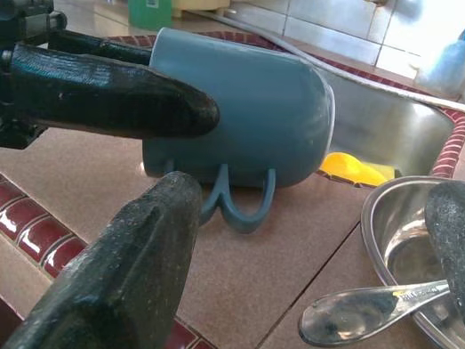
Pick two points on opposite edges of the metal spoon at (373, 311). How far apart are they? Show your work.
Real size ≈ 1.3 cm
Edges: (369, 288), (378, 332)
Size in pixels = √((378 − 369)² + (332 − 288)²) = 45 px
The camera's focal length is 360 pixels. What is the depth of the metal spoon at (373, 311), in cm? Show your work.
Depth = focal length × real size / size in pixels = 360 × 1.3 / 45 = 10.4 cm
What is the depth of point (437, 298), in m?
0.13
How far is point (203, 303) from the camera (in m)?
0.14
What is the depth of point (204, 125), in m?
0.15
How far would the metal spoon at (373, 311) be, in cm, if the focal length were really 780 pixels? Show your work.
Depth = focal length × real size / size in pixels = 780 × 1.3 / 45 = 22.5 cm
